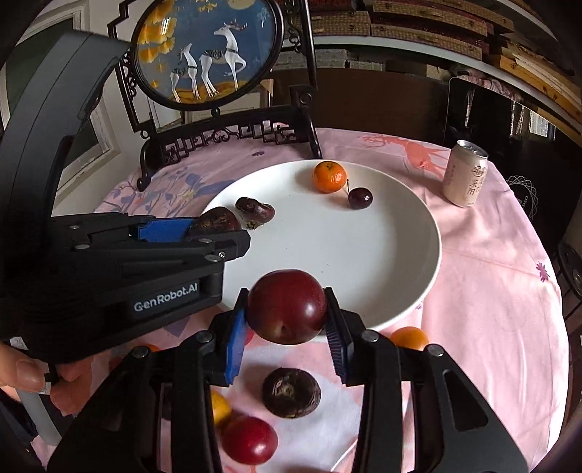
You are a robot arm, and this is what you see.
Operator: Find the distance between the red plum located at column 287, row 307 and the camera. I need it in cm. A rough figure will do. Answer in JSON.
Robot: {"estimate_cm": 10}
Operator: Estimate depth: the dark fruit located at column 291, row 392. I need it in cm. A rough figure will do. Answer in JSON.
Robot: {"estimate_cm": 12}
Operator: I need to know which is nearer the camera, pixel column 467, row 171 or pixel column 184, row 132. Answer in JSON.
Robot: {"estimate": "pixel column 467, row 171"}
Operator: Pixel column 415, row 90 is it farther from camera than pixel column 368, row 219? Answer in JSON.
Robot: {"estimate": true}
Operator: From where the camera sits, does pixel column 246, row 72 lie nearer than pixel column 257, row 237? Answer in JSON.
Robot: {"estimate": false}
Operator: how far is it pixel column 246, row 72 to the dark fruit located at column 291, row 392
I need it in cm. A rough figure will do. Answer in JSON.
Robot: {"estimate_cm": 47}
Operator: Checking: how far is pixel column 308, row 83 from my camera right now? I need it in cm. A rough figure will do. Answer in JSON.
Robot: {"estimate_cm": 35}
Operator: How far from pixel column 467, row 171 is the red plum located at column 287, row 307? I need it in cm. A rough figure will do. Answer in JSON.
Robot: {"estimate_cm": 31}
